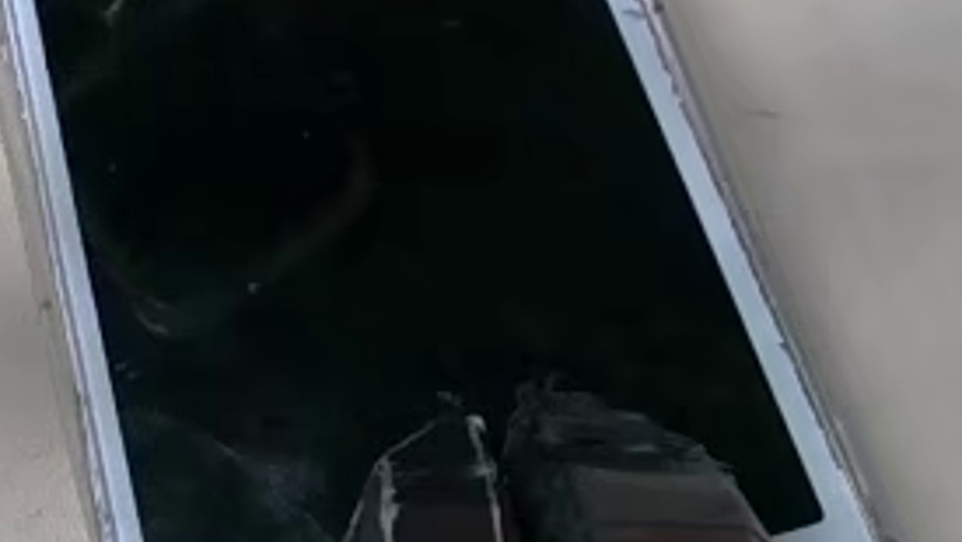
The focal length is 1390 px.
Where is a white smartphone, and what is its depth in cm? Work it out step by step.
Pixel: (362, 155)
Edges: (46, 300), (701, 124)
Apparent size = √((701 - 46)² + (300 - 124)²) = 678 px
Actual size ≈ 5.7 cm
Depth = focal length · actual size / apparent size = 1390 · 5.7 / 678 = 11.7 cm
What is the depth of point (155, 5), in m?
0.122
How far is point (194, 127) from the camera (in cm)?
11.8
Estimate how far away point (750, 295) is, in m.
0.111
